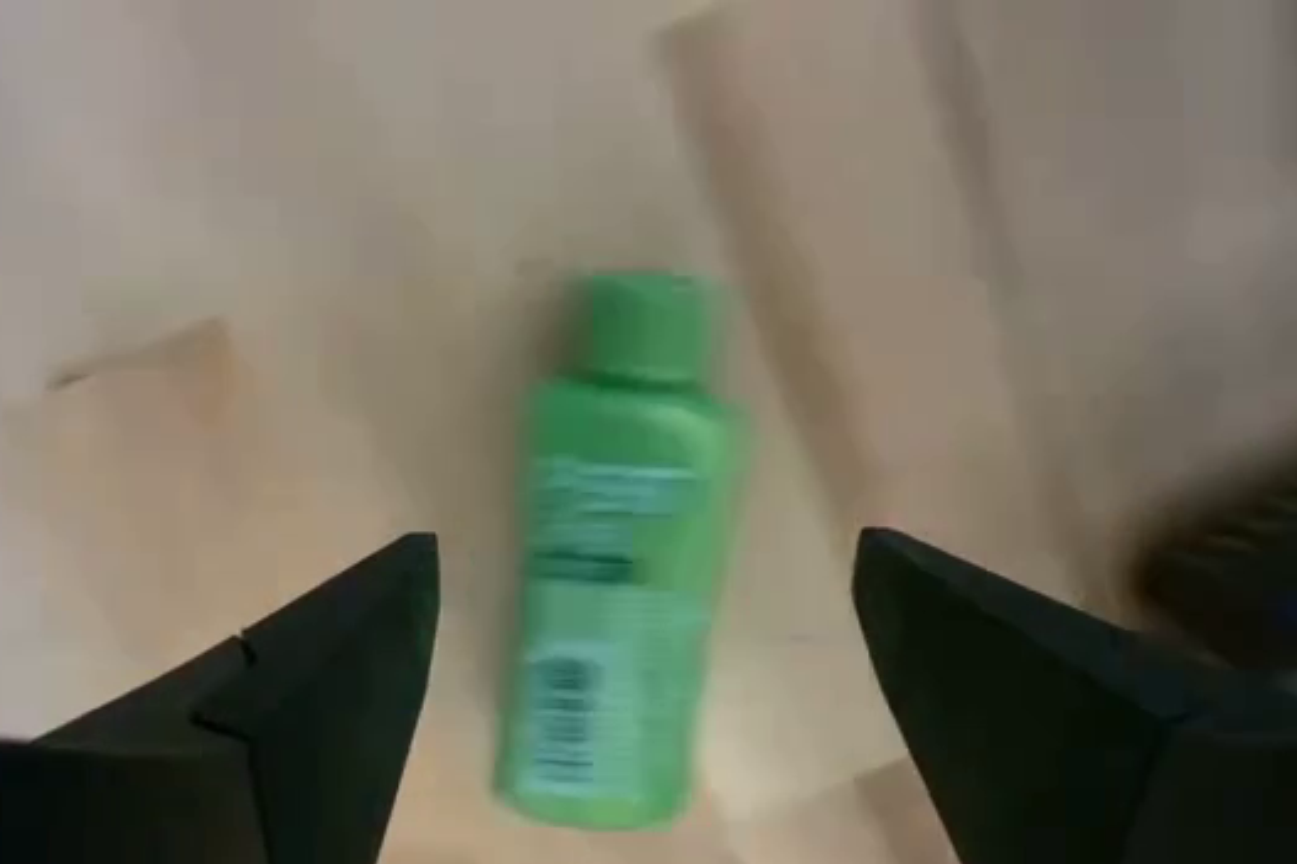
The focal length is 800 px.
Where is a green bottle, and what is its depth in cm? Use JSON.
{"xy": [633, 439], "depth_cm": 12.6}
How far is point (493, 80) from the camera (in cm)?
13.2
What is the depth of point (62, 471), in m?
0.147
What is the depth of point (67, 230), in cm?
13.5
